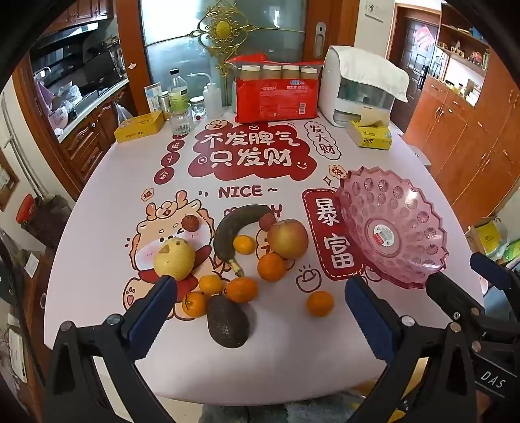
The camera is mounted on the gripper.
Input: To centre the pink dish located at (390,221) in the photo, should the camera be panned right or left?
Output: right
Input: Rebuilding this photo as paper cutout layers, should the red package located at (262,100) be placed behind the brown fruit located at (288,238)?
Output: yes
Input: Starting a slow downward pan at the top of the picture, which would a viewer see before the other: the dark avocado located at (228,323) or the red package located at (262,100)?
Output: the red package
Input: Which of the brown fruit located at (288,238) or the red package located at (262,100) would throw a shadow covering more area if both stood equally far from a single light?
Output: the red package
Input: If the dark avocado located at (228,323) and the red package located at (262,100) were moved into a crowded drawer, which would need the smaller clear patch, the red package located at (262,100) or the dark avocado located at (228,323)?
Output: the dark avocado
